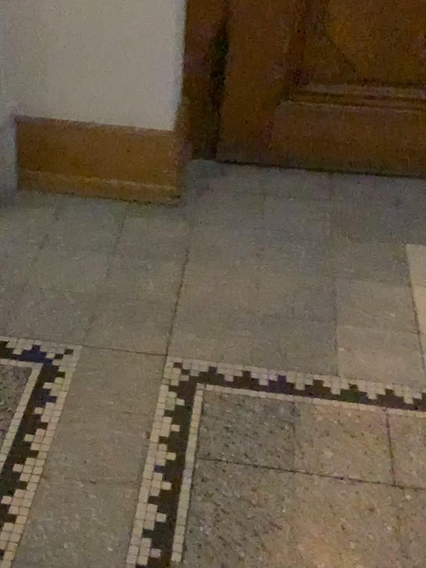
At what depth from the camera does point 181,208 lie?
8.64 ft

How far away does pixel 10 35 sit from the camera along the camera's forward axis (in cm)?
240

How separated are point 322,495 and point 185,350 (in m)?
0.51

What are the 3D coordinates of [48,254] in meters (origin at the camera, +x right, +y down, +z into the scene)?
(-0.45, -0.08, 2.39)

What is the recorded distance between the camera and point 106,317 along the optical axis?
2.18 m

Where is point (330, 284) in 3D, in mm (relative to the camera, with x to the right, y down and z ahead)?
(311, -1, 2370)

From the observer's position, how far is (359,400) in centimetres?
201

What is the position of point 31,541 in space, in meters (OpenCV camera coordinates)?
(-0.34, 0.48, 1.64)

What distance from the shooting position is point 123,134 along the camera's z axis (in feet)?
8.36

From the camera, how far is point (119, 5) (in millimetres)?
2338

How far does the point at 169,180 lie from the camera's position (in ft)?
8.55

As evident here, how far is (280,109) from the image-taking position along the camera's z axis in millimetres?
2750

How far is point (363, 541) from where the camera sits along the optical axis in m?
1.69
